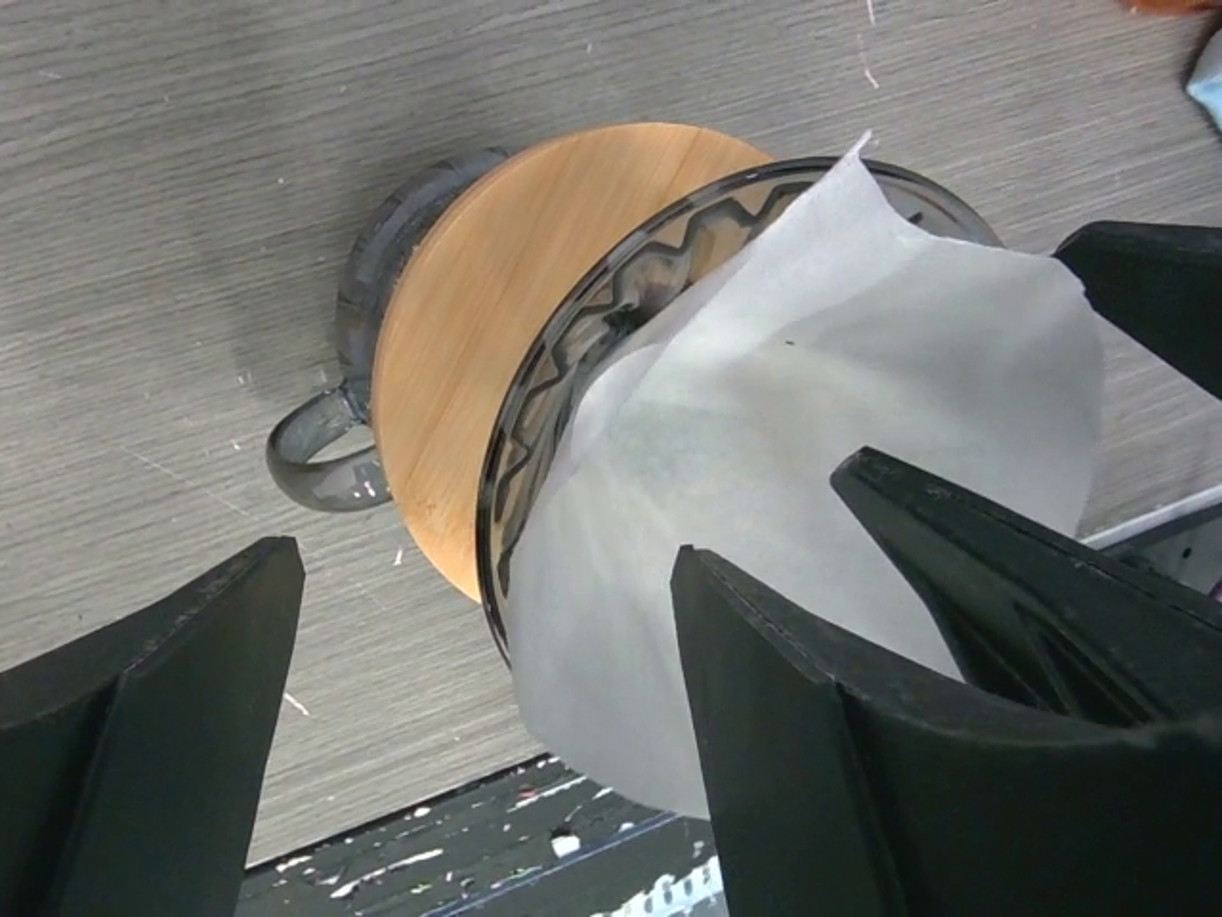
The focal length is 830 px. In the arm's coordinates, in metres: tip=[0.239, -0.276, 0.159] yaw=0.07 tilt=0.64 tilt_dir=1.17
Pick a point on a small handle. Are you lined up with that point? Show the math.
Small handle: pixel (321, 474)
Where the gripper would land, going straight down: (480, 562)
Offset right in the image ≈ -0.019 m
Offset up in the image ≈ -0.003 m
Image right, in the arm's axes = (cos(yaw), sin(yaw)) = (cos(0.07), sin(0.07)) = (0.998, 0.070)
Image up, in the arm's axes = (-sin(yaw), cos(yaw)) = (-0.070, 0.998)
Move = offset right × image right + offset up × image up = -0.019 × (0.998, 0.070) + (-0.003) × (-0.070, 0.998) = (-0.019, -0.004) m
Goal = tip + move = (0.239, -0.276) + (-0.019, -0.004) = (0.220, -0.280) m
Distance to move = √((-0.019)² + (-0.004)²) = 0.019 m
Lined up (within 0.02 m)? 0.019 < 0.02, so yes
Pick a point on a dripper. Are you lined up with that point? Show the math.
Dripper: pixel (506, 325)
Where the gripper would land, going straight down: (480, 562)
Offset right in the image ≈ 0.017 m
Offset up in the image ≈ 0.037 m
Image right, in the arm's axes = (cos(yaw), sin(yaw)) = (cos(0.07), sin(0.07)) = (0.998, 0.070)
Image up, in the arm's axes = (-sin(yaw), cos(yaw)) = (-0.070, 0.998)
Move = offset right × image right + offset up × image up = 0.017 × (0.998, 0.070) + 0.037 × (-0.070, 0.998) = (0.014, 0.038) m
Goal = tip + move = (0.239, -0.276) + (0.014, 0.038) = (0.253, -0.238) m
Distance to move = √(0.014² + 0.038²) = 0.040 m
Lined up (within 0.02 m)? 0.040 ≥ 0.02, so no
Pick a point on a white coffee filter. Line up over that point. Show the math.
White coffee filter: pixel (831, 423)
Where the gripper would land, going straight down: (480, 562)
Offset right in the image ≈ 0.064 m
Offset up in the image ≈ 0.024 m
Image right, in the arm's axes = (cos(yaw), sin(yaw)) = (cos(0.07), sin(0.07)) = (0.998, 0.070)
Image up, in the arm's axes = (-sin(yaw), cos(yaw)) = (-0.070, 0.998)
Move = offset right × image right + offset up × image up = 0.064 × (0.998, 0.070) + 0.024 × (-0.070, 0.998) = (0.062, 0.028) m
Goal = tip + move = (0.239, -0.276) + (0.062, 0.028) = (0.301, -0.248) m
Distance to move = √(0.062² + 0.028²) = 0.068 m
Lined up already (within 0.02 m)? 0.068 ≥ 0.02, so no
